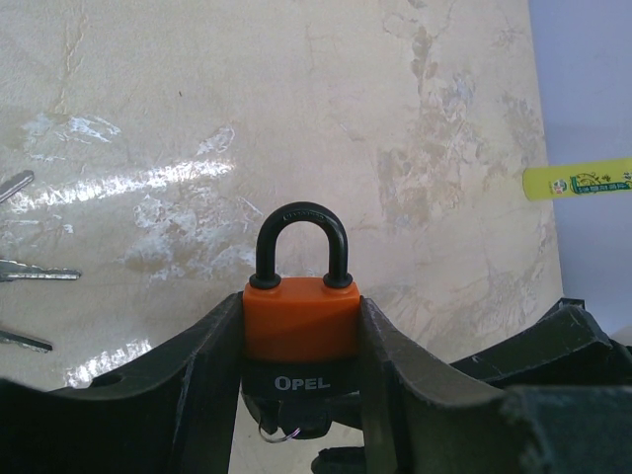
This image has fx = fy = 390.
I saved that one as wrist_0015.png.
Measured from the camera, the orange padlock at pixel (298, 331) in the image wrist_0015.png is 13 cm away.
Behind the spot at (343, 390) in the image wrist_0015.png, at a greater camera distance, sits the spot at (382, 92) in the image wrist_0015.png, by 23 cm.
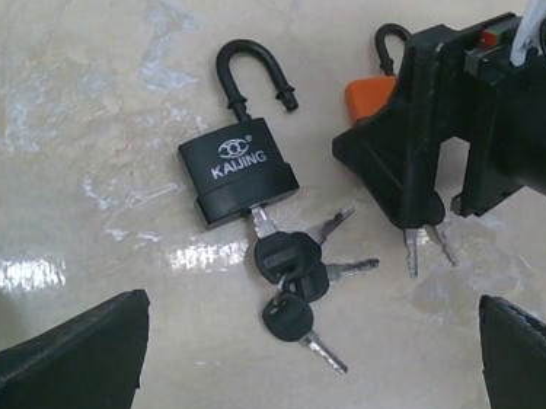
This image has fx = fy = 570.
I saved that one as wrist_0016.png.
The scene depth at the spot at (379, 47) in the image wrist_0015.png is 36 cm.
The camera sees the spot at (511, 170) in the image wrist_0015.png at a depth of 52 cm.
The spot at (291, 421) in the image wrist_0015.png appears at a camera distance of 16 cm.
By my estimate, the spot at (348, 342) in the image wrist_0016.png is 34 cm from the camera.
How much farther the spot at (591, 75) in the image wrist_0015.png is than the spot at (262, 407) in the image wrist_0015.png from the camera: 41 cm.
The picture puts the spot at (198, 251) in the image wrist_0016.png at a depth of 33 cm.
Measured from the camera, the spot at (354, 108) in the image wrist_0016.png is 35 cm away.
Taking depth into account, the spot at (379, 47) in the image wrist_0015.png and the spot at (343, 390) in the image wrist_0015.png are 33 cm apart.
